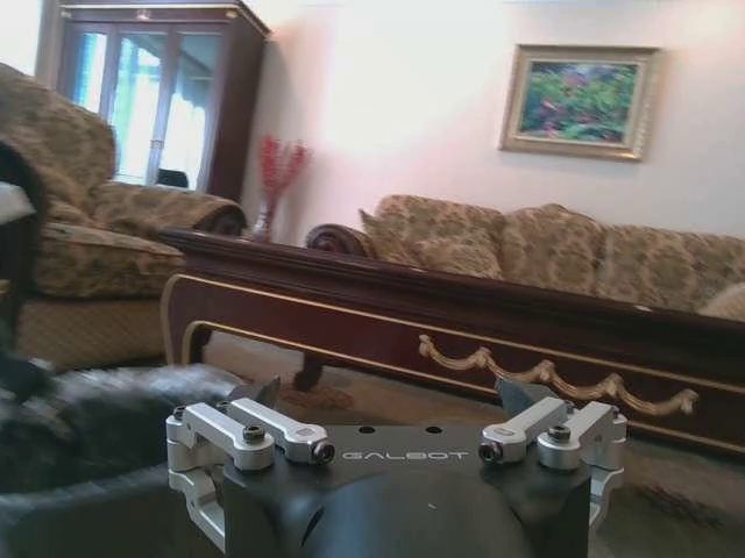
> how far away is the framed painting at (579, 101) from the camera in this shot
2693 mm.
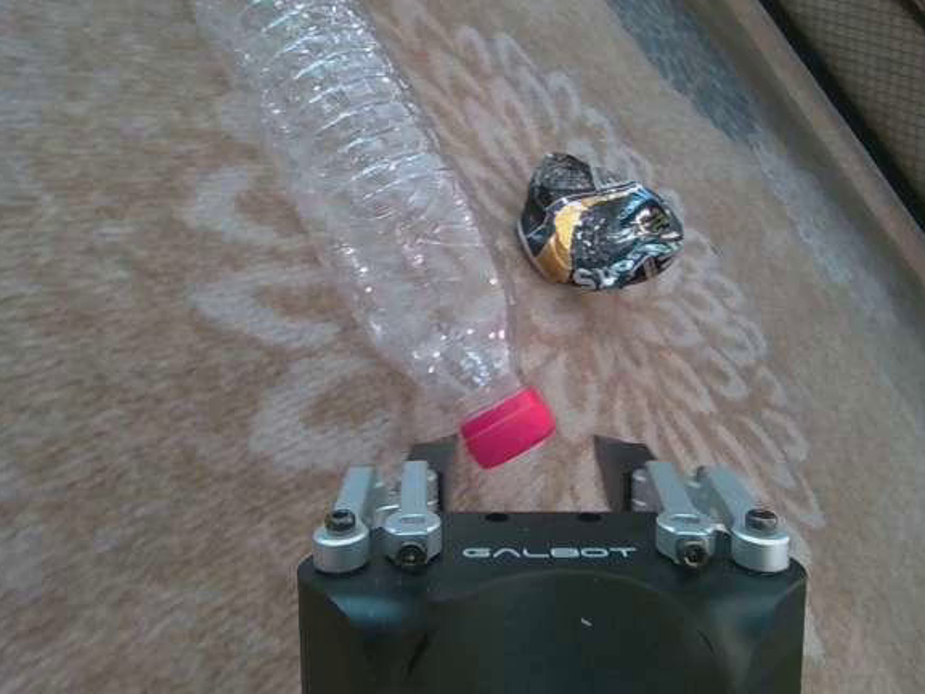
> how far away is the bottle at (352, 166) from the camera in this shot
214 mm.
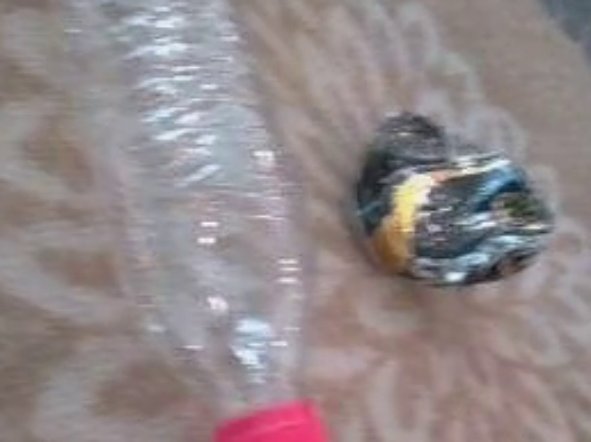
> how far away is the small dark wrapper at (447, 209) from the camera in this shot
400 mm.
